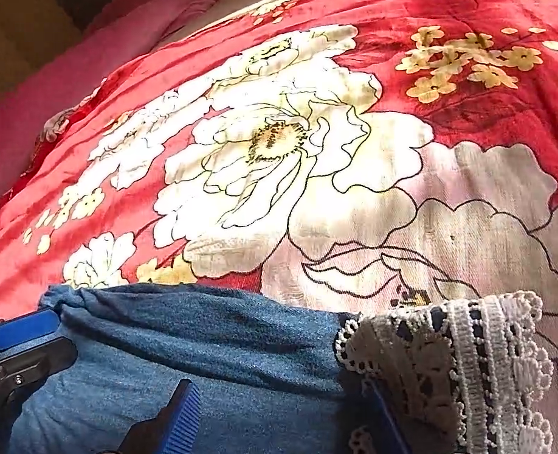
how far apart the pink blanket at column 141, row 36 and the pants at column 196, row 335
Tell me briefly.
The distance is about 88.7 centimetres.
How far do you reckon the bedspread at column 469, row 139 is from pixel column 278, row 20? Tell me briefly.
Looks like 36.7 centimetres.
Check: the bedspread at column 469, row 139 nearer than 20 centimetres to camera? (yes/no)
Yes
